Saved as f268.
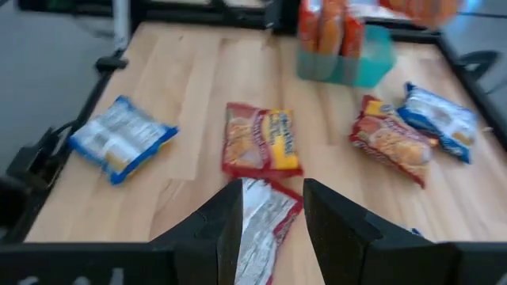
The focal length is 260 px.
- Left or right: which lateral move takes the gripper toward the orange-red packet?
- right
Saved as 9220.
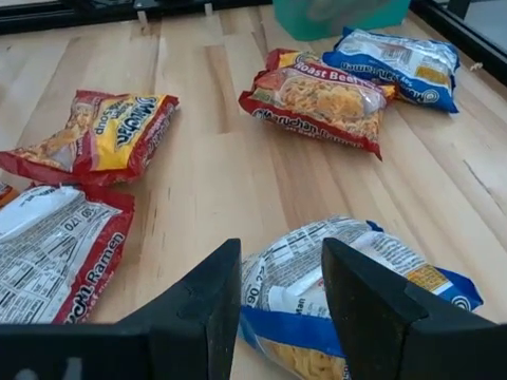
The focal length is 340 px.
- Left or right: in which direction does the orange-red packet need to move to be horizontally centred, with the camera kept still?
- right
